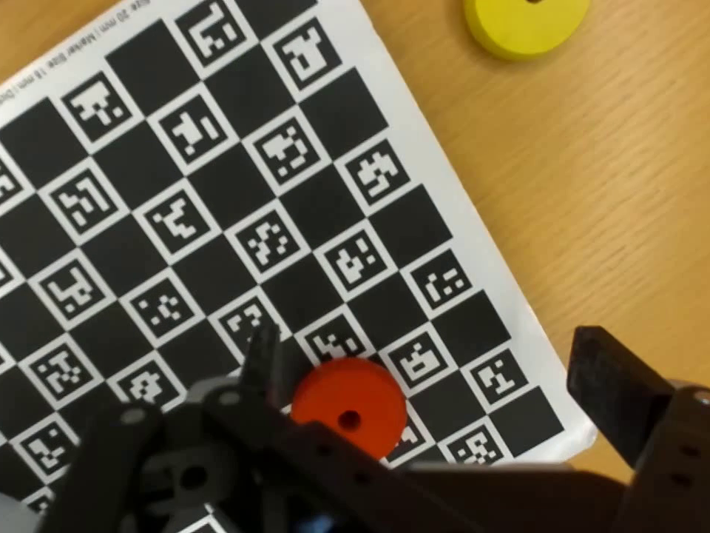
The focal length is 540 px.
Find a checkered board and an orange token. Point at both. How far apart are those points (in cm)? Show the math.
Checkered board: pixel (192, 187), depth ≈ 16.4 cm
Orange token: pixel (350, 397), depth ≈ 17.1 cm
Offset across the image ≈ 8.1 cm
Depth offset = 17.1 − 16.4 = 0.7 cm
Distance = √(offset across the image² + depth offset²) = √(8.1² + 0.7²) = 8.1 cm
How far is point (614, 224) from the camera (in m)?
0.188
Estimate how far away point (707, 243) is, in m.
0.193
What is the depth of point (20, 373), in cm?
17.5
